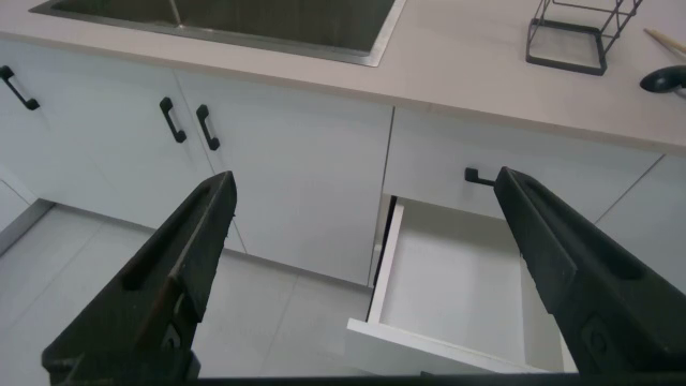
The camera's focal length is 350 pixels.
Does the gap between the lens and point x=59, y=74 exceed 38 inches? No.
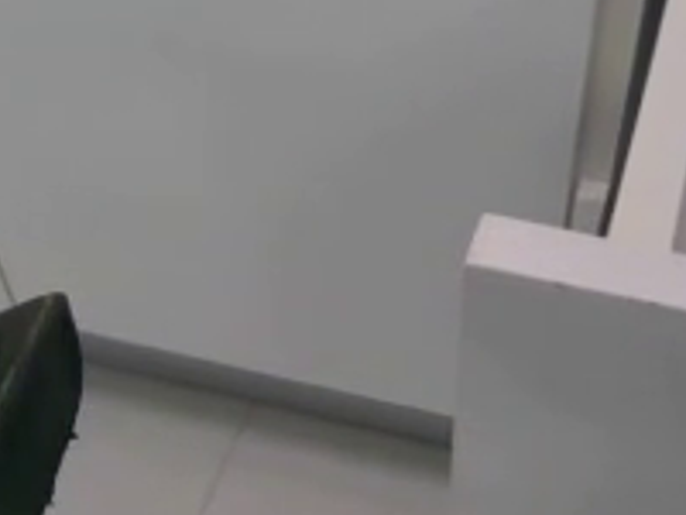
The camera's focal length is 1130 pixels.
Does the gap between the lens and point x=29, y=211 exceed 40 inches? No.
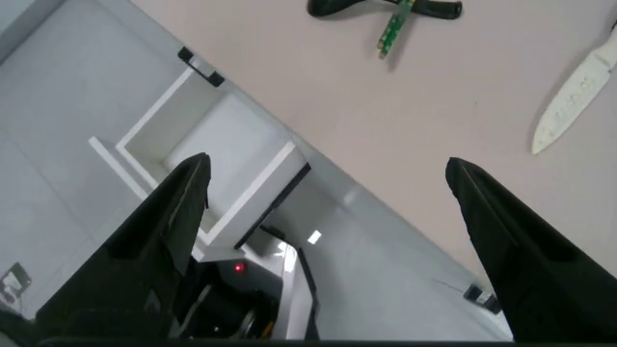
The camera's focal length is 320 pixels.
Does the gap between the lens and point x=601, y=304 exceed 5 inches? No.
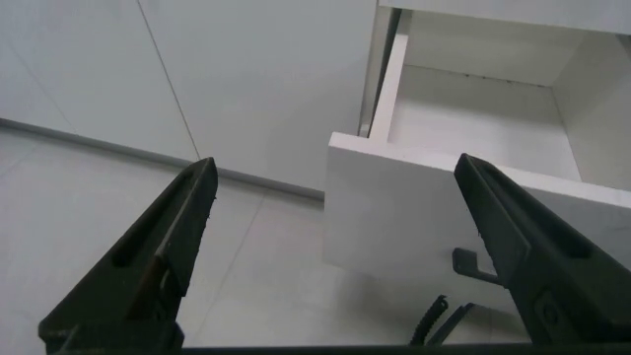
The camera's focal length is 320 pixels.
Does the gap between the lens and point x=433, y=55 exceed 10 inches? Yes.
